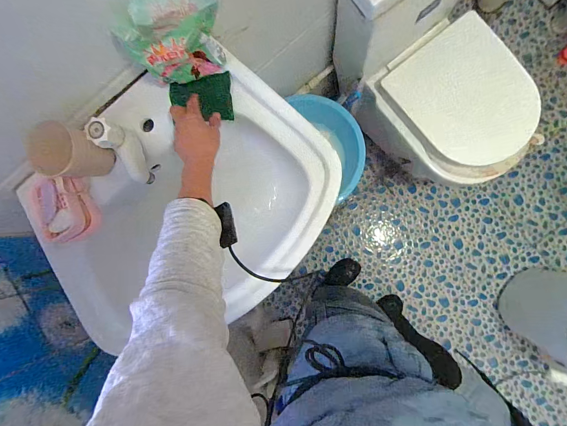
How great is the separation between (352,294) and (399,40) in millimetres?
1021

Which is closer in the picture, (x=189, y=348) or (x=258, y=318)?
(x=189, y=348)

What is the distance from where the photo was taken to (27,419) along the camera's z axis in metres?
0.506

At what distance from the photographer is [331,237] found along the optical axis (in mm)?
1403

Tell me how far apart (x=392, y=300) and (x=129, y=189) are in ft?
3.867

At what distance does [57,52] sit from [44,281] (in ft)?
1.792

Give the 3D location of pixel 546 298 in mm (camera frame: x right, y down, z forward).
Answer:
(1126, 368, 1276)

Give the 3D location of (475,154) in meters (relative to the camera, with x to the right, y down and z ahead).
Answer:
(0.610, -0.186, 0.944)

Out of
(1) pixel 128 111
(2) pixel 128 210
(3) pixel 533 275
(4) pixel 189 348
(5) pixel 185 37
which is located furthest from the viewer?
(3) pixel 533 275

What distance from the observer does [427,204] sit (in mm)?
1351

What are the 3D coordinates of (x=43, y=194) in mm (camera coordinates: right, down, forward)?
(-460, -35, 571)

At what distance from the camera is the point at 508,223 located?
130.5 cm

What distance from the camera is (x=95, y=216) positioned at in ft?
1.967

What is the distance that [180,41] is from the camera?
434mm

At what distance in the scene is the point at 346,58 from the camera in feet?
2.964

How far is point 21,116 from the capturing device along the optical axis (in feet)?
1.445

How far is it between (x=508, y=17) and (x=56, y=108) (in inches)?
69.75

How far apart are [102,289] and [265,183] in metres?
0.410

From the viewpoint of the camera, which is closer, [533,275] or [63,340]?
[63,340]

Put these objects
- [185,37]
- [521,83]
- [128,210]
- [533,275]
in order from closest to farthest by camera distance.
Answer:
[185,37], [128,210], [521,83], [533,275]

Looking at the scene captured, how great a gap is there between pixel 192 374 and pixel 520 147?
1.107 meters

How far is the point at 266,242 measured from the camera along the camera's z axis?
0.612 meters
